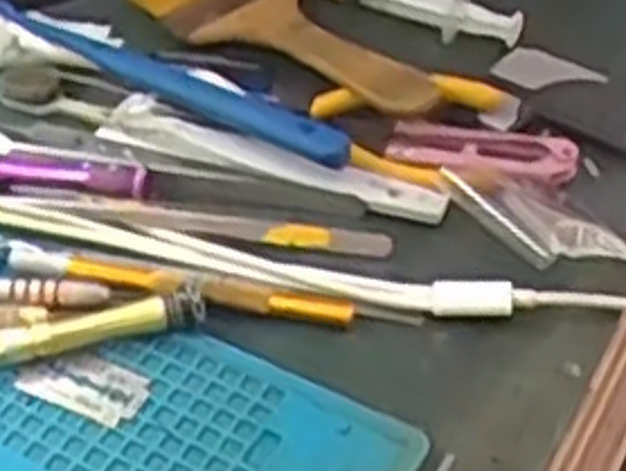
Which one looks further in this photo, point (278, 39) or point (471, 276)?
point (278, 39)

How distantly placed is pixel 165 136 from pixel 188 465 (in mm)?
151

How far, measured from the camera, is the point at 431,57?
56.6 cm

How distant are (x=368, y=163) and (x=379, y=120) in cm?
2.7

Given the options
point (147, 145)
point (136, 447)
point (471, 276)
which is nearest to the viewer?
point (136, 447)

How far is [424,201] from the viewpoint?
0.47m

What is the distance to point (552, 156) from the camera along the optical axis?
0.49m

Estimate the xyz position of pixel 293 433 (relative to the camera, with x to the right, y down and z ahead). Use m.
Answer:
(-0.006, 0.059, 0.398)

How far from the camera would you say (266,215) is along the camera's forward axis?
1.529 ft

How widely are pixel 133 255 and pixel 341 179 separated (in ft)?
0.26

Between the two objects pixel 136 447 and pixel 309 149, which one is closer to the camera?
pixel 136 447

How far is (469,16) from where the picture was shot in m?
0.55

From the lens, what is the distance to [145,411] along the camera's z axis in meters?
0.40

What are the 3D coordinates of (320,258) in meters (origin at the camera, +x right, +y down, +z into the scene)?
(0.003, 0.008, 0.450)

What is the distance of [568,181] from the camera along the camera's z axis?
0.48m

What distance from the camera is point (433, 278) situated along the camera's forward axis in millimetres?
442

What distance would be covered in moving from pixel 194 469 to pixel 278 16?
8.75 inches

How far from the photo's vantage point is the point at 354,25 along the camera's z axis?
582mm

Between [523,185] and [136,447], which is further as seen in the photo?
[523,185]

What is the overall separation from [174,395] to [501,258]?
4.66 inches

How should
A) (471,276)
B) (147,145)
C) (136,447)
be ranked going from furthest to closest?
(147,145)
(471,276)
(136,447)

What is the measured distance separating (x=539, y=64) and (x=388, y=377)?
187 mm

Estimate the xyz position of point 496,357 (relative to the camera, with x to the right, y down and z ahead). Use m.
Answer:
(0.058, 0.039, 0.426)
